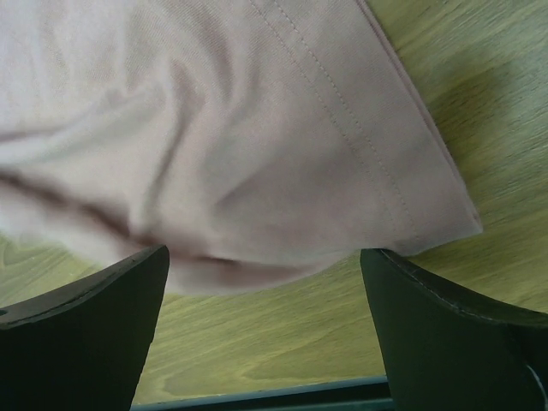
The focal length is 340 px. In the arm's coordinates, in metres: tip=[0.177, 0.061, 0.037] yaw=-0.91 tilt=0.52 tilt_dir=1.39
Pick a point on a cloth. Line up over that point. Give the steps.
Cloth: pixel (255, 136)
Going straight down, the gripper lands at: (276, 233)
Error right in the picture ≈ -0.008 m
Error up in the picture ≈ 0.047 m
Picture right, in the arm's axes = (cos(yaw), sin(yaw)) = (cos(-0.91), sin(-0.91)) = (0.614, -0.790)
Picture up, in the arm's axes = (-sin(yaw), cos(yaw)) = (0.790, 0.614)
Move = error right · picture right + error up · picture up = -0.008 · (0.614, -0.790) + 0.047 · (0.790, 0.614) = (0.032, 0.035) m
New position = tip + move = (0.177, 0.061) + (0.032, 0.035) = (0.209, 0.096) m
Length of the move = √(0.032² + 0.035²) = 0.047 m
Already lined up (within 0.02 m)? 0.047 ≥ 0.02, so no
